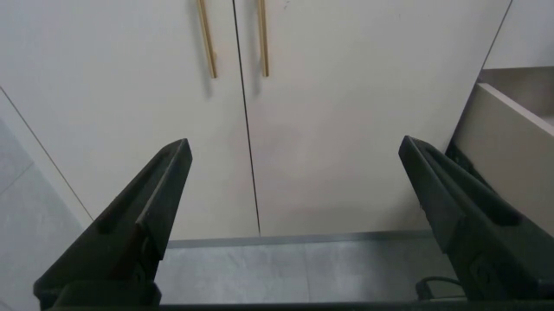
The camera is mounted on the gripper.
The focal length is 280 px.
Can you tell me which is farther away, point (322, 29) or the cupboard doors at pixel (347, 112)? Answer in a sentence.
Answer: As for point (322, 29) and the cupboard doors at pixel (347, 112), the farther away is the cupboard doors at pixel (347, 112).
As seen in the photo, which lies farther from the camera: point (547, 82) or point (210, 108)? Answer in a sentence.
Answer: Of point (547, 82) and point (210, 108), the more distant from the viewpoint is point (547, 82).
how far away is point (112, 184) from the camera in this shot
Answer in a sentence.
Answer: Along the camera's viewing axis, point (112, 184) is 606 mm out.
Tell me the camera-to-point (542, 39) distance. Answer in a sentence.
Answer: The distance from the camera to point (542, 39) is 429 mm.
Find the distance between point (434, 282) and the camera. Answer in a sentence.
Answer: Seen from the camera, point (434, 282) lies at a depth of 716 mm.
